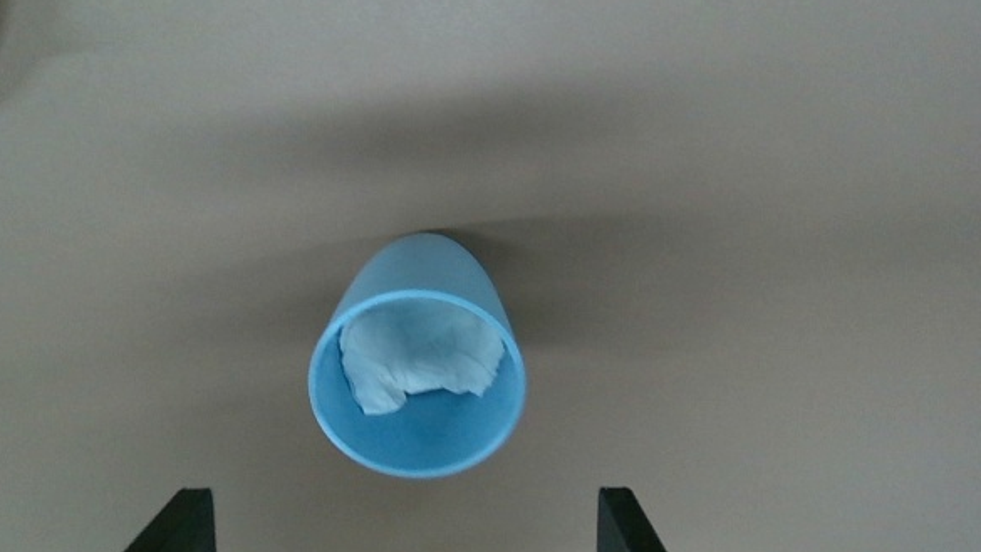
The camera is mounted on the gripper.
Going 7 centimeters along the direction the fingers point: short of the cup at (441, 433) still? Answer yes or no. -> Yes.
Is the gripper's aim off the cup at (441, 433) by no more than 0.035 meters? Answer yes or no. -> Yes.
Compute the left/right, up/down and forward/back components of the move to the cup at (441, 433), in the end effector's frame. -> 0.7 centimeters right, 2.3 centimeters down and 11.1 centimeters forward.
